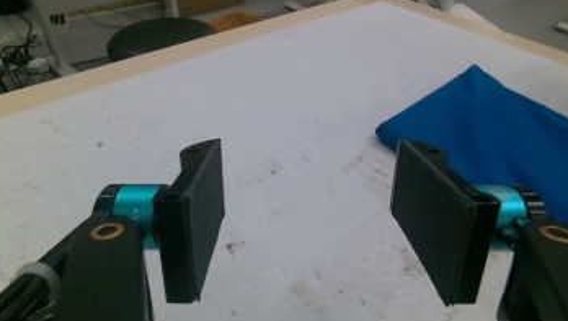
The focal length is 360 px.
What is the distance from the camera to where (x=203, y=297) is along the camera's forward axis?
0.672 ft

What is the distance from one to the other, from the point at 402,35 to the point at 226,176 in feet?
1.204

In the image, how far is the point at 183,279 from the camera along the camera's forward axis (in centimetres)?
8.0

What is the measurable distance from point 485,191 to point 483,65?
0.435 meters

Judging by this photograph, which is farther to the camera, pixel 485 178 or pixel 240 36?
pixel 240 36

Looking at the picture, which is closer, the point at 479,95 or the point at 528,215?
the point at 528,215

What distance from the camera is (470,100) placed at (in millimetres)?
361

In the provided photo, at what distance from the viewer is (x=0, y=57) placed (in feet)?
5.099

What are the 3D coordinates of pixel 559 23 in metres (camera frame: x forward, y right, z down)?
(2.202, 1.693, -0.845)

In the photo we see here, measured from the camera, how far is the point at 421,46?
0.482m

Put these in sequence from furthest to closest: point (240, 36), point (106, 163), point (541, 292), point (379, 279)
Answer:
point (240, 36) > point (106, 163) > point (379, 279) > point (541, 292)

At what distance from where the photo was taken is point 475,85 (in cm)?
37.6

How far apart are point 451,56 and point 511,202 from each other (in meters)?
0.441

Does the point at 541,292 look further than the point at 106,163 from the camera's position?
No

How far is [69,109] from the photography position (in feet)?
1.096

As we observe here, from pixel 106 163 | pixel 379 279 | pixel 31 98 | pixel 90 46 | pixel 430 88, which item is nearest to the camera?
pixel 379 279

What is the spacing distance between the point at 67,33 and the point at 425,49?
205.4cm

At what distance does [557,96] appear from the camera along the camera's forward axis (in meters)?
0.401

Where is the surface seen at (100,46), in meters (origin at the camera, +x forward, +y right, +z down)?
(1.805, -0.948, -0.590)

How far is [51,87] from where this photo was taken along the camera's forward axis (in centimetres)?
36.1

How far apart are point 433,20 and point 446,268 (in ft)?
1.870

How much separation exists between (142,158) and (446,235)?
0.258m

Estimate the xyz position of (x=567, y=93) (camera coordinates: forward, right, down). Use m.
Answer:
(0.409, 0.324, -0.077)
